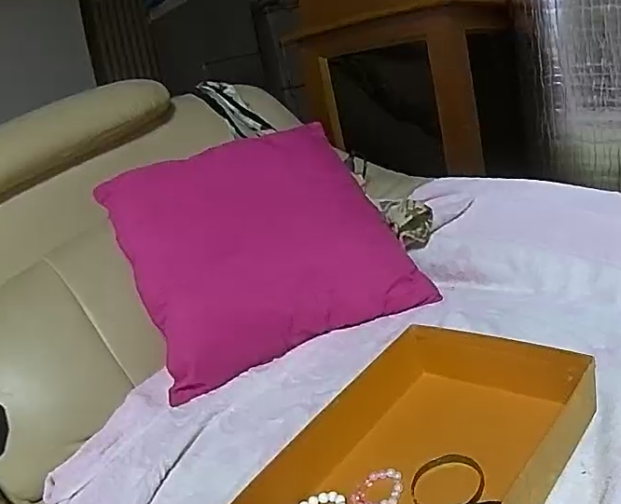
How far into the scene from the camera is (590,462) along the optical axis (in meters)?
0.41

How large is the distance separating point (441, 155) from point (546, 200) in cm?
37.6

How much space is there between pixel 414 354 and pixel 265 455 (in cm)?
18.7

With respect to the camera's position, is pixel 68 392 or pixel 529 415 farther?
pixel 68 392

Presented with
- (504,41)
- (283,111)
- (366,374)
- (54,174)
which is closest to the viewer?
(366,374)

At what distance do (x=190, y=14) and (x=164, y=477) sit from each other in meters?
4.53

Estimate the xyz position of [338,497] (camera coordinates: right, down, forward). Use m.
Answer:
(0.020, 0.208, 0.458)

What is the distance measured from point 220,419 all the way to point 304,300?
0.20 m

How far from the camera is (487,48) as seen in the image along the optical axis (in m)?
1.18

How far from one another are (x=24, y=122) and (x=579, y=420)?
3.196ft

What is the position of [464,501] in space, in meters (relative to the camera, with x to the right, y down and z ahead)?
(0.120, 0.197, 0.411)

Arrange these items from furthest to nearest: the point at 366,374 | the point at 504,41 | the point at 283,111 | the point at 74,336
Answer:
the point at 283,111
the point at 504,41
the point at 74,336
the point at 366,374

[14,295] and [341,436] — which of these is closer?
[341,436]

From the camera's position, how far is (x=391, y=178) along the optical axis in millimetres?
1163

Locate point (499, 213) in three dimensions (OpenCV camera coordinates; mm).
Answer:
(298, -69, 893)

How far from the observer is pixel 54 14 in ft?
13.34

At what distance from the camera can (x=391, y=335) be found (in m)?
0.73

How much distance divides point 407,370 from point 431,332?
0.158 ft

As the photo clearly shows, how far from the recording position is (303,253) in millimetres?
787

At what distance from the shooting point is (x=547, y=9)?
1121mm

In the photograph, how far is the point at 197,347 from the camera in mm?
728

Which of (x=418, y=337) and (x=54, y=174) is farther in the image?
(x=54, y=174)

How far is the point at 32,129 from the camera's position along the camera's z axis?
913 mm
